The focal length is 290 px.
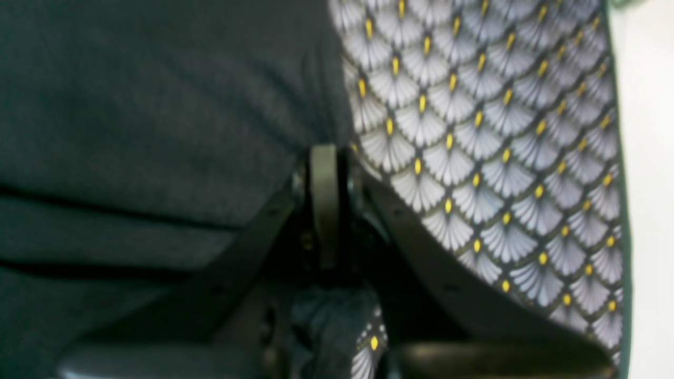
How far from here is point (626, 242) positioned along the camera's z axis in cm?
18.5

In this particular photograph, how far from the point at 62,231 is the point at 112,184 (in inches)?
1.06

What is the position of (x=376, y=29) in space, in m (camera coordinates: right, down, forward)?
(0.024, -0.098, 0.176)

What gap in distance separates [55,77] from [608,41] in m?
0.342

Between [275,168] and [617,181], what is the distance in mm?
224

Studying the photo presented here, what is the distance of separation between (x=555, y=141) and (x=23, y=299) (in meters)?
0.289

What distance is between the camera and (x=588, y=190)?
185 millimetres

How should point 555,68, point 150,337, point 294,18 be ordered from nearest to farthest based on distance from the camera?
point 150,337
point 294,18
point 555,68

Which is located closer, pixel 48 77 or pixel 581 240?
pixel 48 77

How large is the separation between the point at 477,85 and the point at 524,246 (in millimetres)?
103

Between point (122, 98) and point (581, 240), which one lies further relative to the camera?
point (581, 240)

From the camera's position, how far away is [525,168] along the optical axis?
17.8cm

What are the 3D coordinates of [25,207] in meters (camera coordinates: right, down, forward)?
(-0.133, 0.007, 0.121)

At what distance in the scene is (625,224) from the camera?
187mm

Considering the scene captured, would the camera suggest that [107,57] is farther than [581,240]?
No

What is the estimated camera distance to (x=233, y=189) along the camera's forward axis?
0.455 ft

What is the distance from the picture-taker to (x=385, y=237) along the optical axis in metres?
0.077

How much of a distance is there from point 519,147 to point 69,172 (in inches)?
9.45

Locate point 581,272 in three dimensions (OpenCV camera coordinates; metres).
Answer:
(0.149, 0.051, 0.175)

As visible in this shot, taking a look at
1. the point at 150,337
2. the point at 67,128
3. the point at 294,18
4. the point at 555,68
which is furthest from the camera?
the point at 555,68

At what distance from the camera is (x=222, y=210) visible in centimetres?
13.6

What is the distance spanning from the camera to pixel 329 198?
0.319 ft

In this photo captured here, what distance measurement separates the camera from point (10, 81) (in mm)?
125
